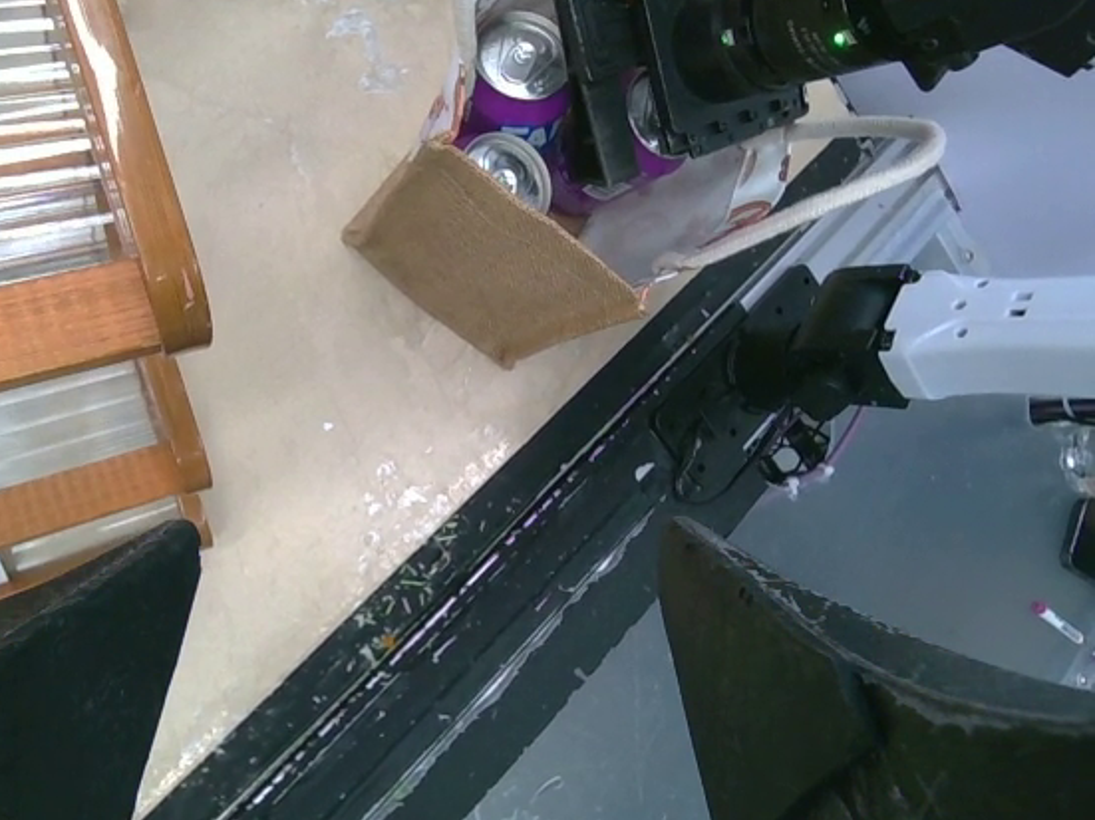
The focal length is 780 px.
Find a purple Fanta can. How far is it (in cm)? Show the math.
Position in the image: (519, 92)
Endpoints: (512, 133), (534, 14)
Size in the image = sqrt((534 - 512)**2 + (133 - 14)**2) = 121 px
Physical size ~ 6.2 cm
Depth = focal length * physical size / size in the image = 780 * 6.2 / 121 = 40.0 cm
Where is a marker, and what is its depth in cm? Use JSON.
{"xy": [1044, 612], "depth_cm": 72.5}
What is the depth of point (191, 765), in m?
0.435
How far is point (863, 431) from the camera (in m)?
0.648
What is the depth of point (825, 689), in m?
0.074
